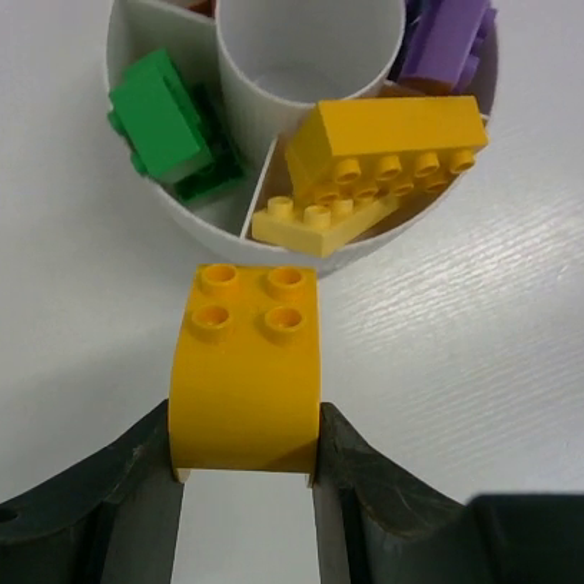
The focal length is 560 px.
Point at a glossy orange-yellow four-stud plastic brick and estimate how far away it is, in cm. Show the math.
Position in the image: (245, 365)
Edge pixels: (172, 372), (319, 372)
Size in the image = 319 - 172 = 147 px
Real size ≈ 3.2 cm
Distance from the camera = focal length · real size / size in the image = 560 · 3.2 / 147 = 12.2 cm
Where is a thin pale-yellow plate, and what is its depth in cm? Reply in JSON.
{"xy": [308, 222], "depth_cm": 19.9}
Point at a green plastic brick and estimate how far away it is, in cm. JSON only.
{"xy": [165, 128], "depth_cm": 18.9}
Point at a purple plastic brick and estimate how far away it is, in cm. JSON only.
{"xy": [448, 39], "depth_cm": 18.2}
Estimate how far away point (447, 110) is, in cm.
18.5
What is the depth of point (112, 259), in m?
0.293
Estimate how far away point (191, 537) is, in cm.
29.3
